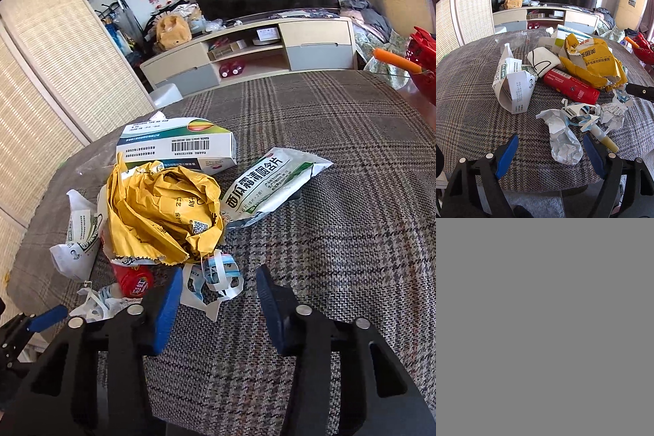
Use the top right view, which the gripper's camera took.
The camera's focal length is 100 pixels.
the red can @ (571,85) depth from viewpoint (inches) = 5.8
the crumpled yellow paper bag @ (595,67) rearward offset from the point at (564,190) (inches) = 1.0
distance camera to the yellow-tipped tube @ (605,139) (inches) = 4.8
